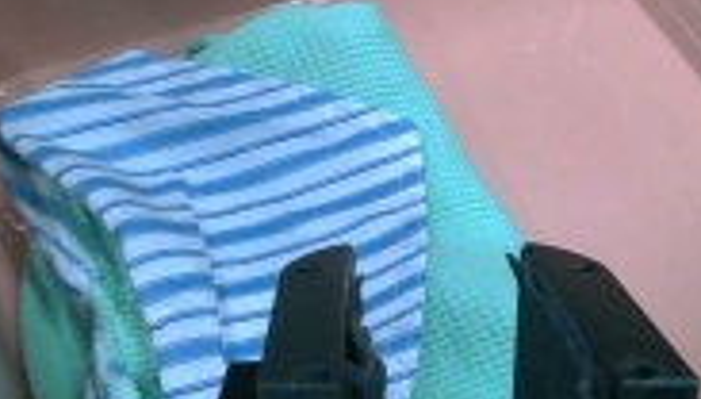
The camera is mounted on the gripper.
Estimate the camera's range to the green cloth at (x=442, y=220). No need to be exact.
22 centimetres
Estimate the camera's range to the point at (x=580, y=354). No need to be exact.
8 centimetres
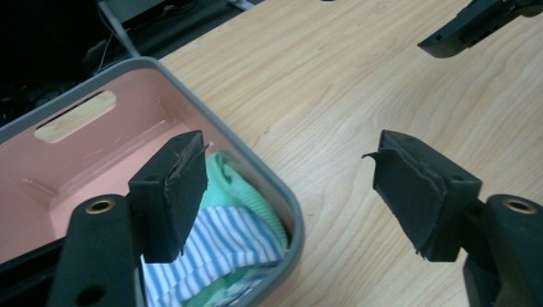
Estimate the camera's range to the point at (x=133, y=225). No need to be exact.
7 centimetres
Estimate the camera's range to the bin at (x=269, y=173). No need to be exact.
18 centimetres
